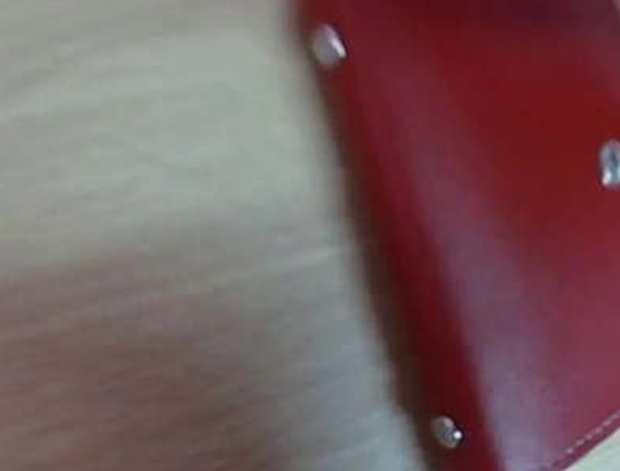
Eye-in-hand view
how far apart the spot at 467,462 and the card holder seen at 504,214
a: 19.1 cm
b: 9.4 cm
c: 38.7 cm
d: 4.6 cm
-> d: 4.6 cm
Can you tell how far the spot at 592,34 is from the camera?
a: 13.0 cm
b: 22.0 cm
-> a: 13.0 cm
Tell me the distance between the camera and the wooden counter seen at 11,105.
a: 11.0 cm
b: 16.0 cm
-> a: 11.0 cm
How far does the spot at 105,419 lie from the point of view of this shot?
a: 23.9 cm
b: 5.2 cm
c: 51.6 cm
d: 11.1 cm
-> d: 11.1 cm
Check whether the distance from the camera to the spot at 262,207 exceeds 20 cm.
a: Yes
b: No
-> b: No
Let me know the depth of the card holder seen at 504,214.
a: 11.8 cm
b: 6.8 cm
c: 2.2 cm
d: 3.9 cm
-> a: 11.8 cm
